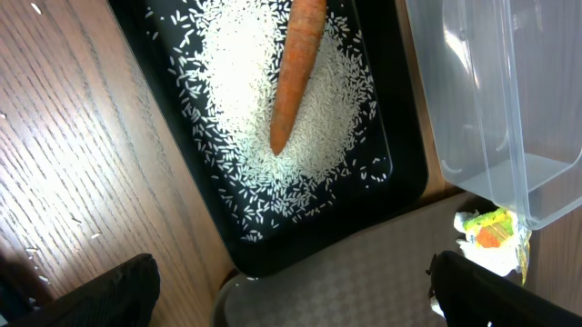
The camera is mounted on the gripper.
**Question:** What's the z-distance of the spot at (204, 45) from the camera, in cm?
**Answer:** Roughly 22.3 cm from the viewpoint.

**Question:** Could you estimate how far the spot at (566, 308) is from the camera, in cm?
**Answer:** Looks like 47.4 cm.

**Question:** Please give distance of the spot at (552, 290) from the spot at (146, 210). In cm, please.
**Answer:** The distance is about 58.0 cm.

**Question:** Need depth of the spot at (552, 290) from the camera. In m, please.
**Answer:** The spot at (552, 290) sits about 0.450 m away.

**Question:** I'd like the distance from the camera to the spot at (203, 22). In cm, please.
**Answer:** Estimated at 21.9 cm.

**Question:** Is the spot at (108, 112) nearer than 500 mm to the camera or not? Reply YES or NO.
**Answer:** YES

